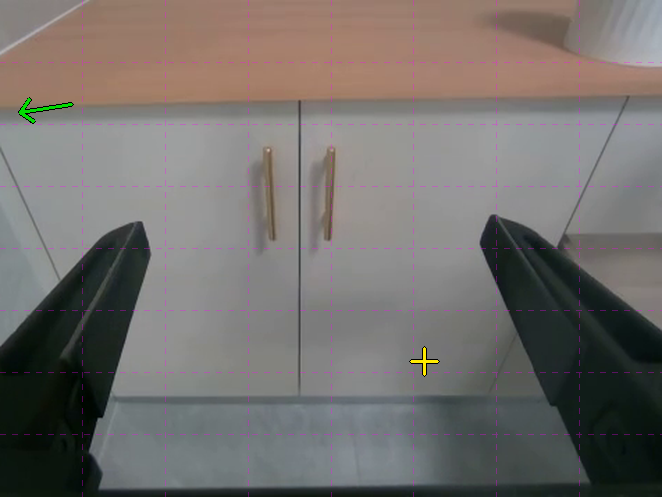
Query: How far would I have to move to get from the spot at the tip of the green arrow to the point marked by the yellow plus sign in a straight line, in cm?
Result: About 82.2 centimetres.
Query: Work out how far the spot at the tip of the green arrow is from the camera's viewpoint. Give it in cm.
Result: Its depth is about 54.4 centimetres.
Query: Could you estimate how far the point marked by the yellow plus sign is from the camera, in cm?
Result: About 94.1 centimetres.
